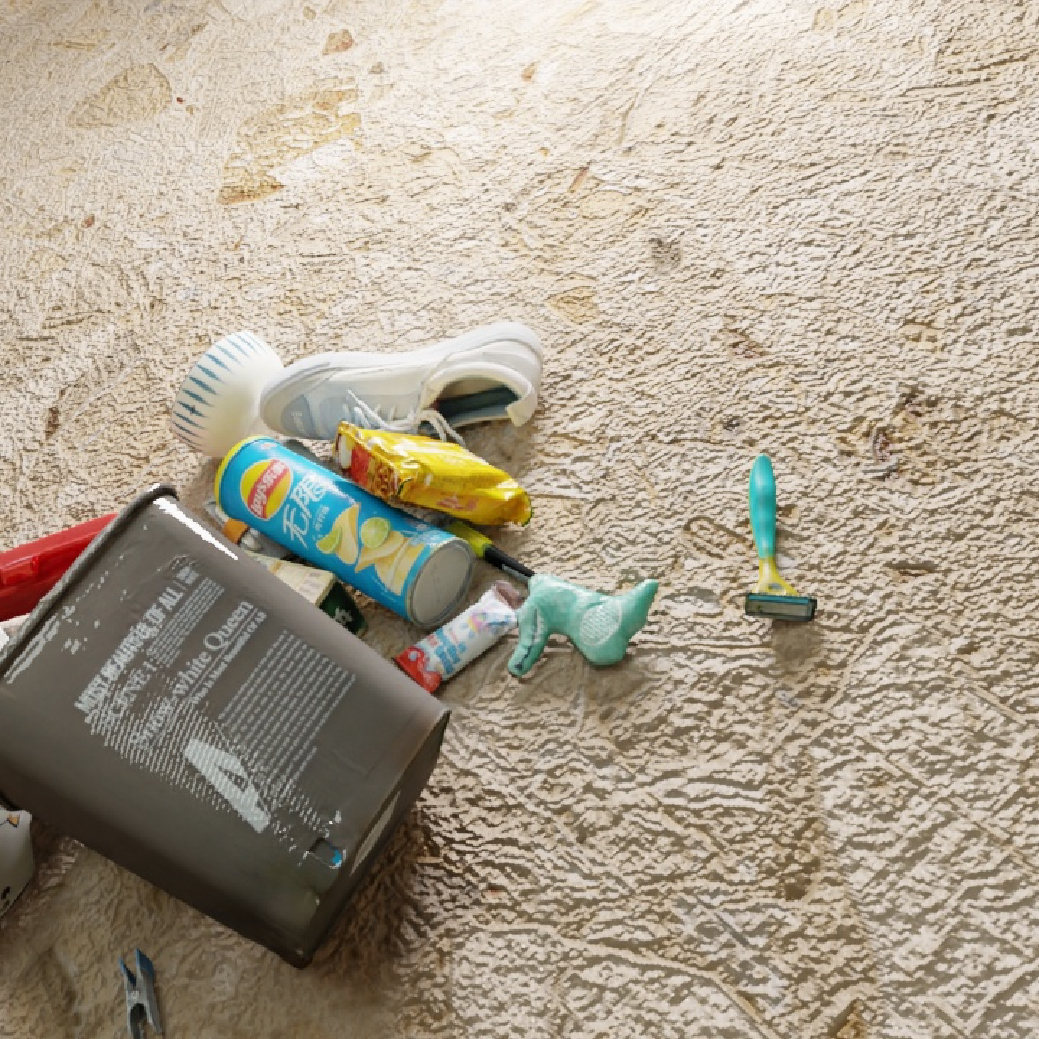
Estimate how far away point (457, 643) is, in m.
0.893
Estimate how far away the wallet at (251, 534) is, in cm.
109.9
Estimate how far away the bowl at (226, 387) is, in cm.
117.1
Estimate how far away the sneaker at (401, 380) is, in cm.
107.8
